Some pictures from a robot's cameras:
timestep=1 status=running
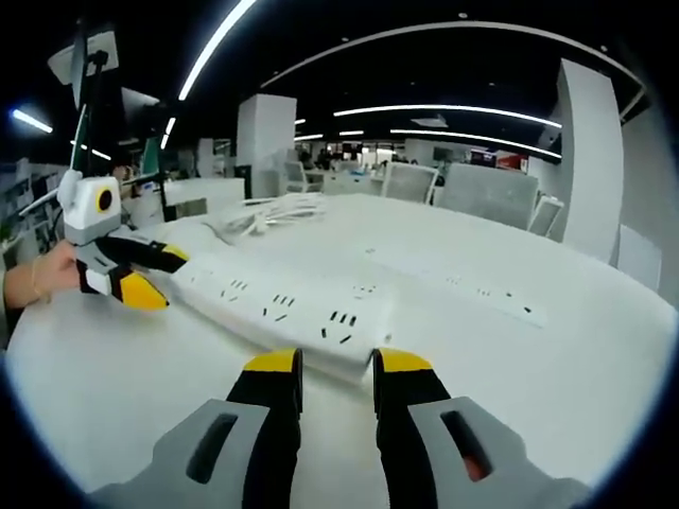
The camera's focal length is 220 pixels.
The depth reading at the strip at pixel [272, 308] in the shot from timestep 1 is 147 millimeters.
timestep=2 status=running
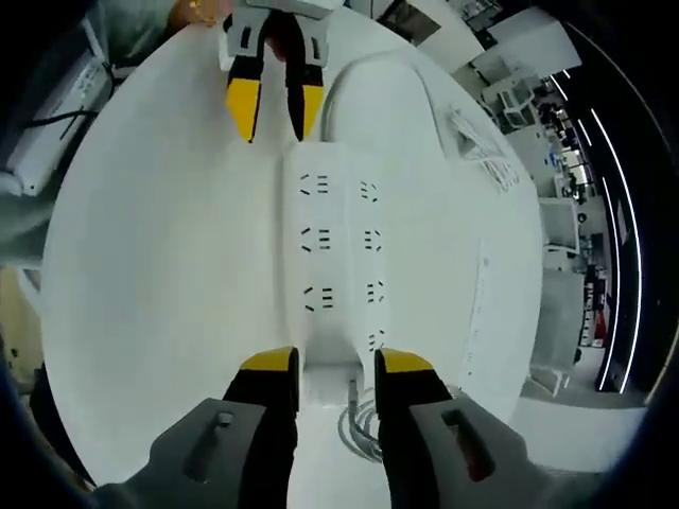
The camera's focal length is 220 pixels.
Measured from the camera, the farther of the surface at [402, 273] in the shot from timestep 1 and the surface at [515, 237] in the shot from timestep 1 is the surface at [515, 237] in the shot from timestep 1.
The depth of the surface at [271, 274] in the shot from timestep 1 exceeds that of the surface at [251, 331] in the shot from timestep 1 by 39 millimeters.
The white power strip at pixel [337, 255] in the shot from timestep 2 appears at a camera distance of 173 millimeters.
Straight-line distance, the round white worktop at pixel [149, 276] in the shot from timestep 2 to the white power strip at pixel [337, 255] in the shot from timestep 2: 159 millimeters.
